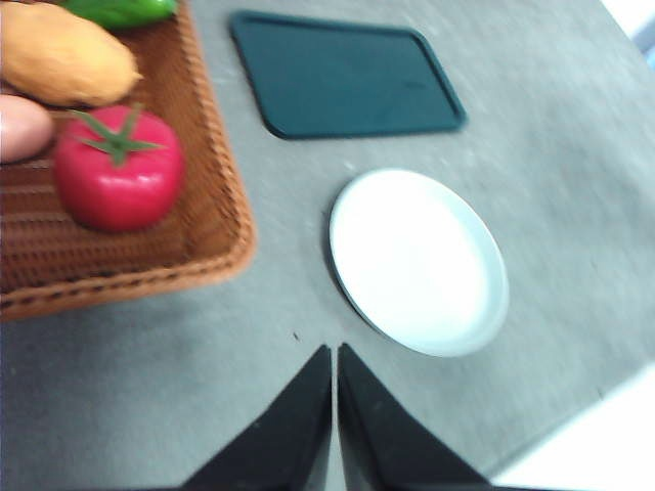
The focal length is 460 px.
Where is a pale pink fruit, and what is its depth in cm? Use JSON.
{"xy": [22, 124], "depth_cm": 30.1}
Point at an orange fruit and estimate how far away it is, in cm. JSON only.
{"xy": [63, 56], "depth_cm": 31.4}
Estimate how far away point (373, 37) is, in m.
0.581
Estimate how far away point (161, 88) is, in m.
0.386
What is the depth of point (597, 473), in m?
0.422
